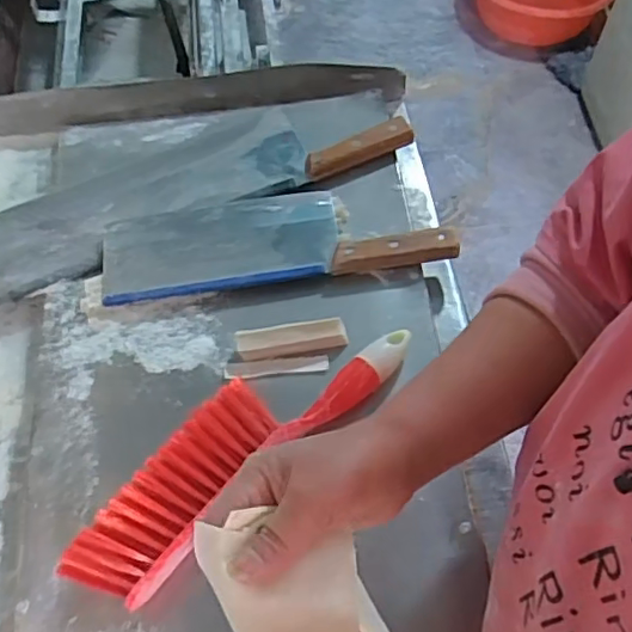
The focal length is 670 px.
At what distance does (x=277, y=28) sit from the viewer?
2.209m

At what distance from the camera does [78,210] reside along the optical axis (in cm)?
69.6

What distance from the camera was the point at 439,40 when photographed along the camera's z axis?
2.203 meters

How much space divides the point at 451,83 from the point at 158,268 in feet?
5.575

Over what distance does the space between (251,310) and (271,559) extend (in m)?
0.321

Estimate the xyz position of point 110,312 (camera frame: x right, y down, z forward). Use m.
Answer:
(-0.186, -0.003, 0.628)

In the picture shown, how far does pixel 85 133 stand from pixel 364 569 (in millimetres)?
550

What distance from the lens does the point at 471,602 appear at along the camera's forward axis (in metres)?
0.488

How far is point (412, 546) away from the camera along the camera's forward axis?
51.3 centimetres

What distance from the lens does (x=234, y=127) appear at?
751 mm

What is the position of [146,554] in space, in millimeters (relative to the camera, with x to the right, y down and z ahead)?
(-120, 170, 486)

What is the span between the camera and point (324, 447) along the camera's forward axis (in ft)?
1.200

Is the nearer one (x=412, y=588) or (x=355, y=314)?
(x=412, y=588)

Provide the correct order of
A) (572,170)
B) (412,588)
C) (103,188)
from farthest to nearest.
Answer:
1. (572,170)
2. (103,188)
3. (412,588)

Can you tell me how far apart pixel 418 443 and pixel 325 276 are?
29.1 cm

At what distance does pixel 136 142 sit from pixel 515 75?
67.06 inches

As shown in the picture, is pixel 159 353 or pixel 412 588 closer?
pixel 412 588

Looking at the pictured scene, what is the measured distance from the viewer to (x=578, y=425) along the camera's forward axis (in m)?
0.310

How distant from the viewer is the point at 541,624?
0.984 feet

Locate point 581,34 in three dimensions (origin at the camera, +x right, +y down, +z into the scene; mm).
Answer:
(859, -912, 2118)

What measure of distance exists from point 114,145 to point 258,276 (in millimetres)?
253

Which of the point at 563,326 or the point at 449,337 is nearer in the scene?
the point at 563,326

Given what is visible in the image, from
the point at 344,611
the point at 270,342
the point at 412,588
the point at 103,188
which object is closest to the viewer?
the point at 344,611
